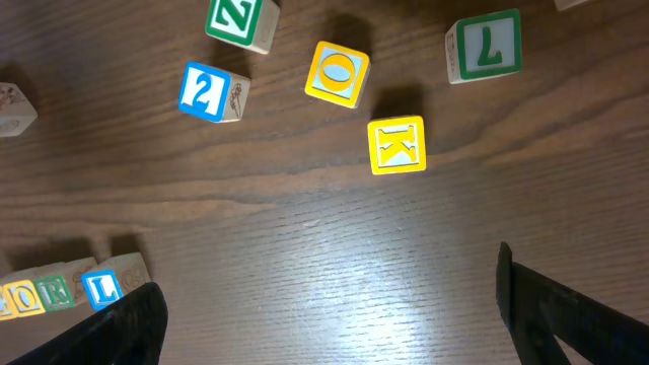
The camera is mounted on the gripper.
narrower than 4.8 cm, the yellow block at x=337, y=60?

Yes

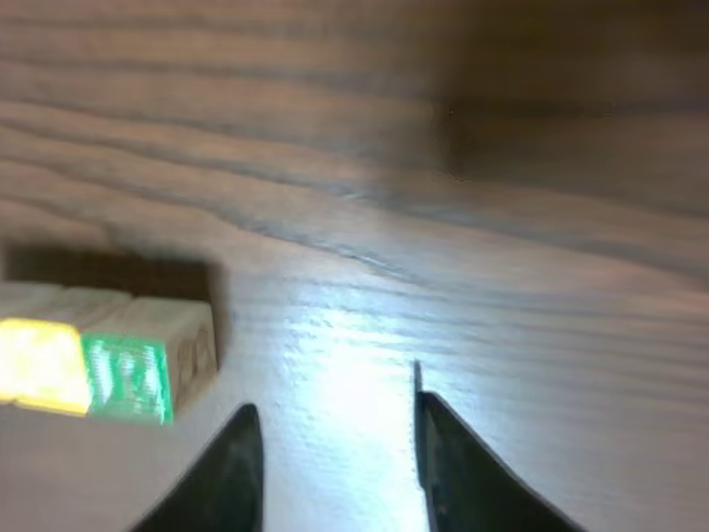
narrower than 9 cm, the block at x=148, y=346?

Yes

